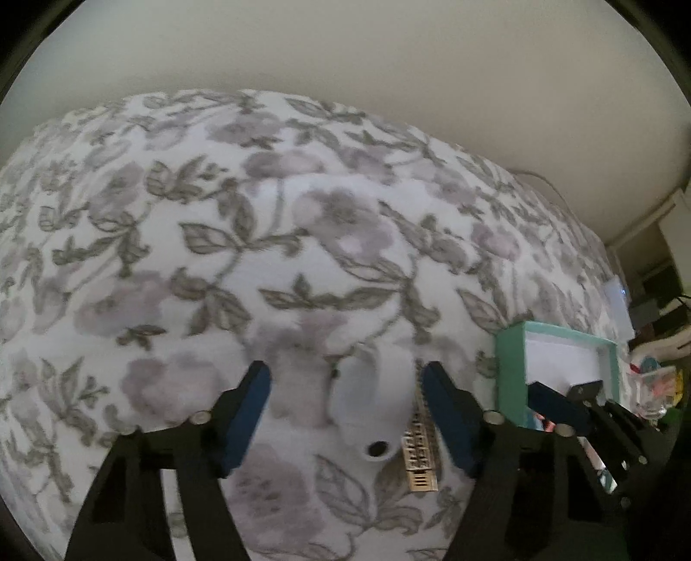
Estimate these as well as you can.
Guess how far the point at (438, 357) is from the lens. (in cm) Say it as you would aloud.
Seventeen centimetres.
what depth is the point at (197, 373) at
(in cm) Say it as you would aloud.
Thirteen centimetres.
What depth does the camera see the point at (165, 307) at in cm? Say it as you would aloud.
Thirteen centimetres.
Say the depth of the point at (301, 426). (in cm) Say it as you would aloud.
Thirteen centimetres.
